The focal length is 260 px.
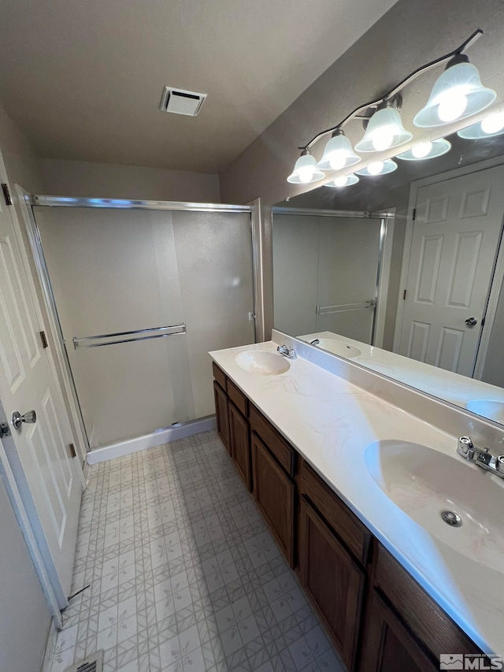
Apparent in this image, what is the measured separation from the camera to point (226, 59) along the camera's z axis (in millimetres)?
1180

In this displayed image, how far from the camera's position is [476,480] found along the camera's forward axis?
757 mm

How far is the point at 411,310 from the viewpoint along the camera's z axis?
1.11 metres

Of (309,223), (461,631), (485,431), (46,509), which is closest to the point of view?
(461,631)

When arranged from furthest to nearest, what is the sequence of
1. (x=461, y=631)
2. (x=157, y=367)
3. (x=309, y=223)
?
(x=157, y=367) > (x=309, y=223) > (x=461, y=631)

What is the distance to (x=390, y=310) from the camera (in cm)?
120

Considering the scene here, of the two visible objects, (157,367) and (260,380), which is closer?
(260,380)

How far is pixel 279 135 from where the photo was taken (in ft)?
5.48

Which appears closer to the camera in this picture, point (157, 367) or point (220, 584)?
point (220, 584)

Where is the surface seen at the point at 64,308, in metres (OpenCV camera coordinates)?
(-1.29, -0.19, 1.82)

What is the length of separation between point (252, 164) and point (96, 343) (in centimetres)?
178

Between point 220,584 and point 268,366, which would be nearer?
point 220,584

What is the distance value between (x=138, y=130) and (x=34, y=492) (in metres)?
2.07

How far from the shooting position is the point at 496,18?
725 mm

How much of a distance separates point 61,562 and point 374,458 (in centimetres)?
145

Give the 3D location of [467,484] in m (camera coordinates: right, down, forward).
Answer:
(0.63, 0.43, 0.77)

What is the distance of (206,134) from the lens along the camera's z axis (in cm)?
180

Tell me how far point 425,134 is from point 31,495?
1.97 metres

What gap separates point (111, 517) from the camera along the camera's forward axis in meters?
1.62

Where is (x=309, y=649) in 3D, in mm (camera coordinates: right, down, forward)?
(224, 1213, 1024)

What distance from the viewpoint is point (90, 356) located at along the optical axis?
195 centimetres

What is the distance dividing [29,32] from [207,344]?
185cm

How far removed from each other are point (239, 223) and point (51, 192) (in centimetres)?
151
